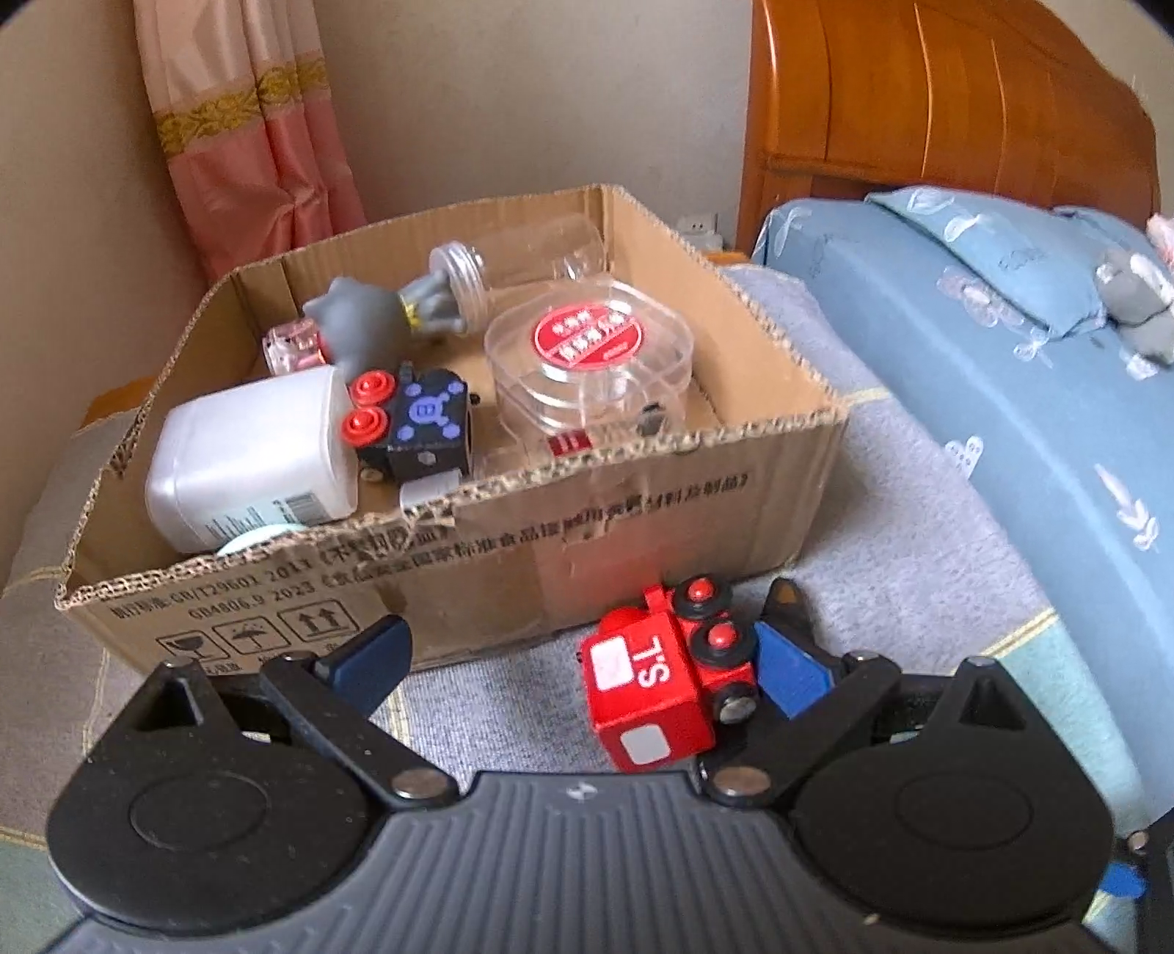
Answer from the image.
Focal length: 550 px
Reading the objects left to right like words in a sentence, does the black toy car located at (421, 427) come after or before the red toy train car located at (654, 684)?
Before
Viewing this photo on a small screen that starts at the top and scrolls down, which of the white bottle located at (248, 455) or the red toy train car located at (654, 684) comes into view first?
The white bottle
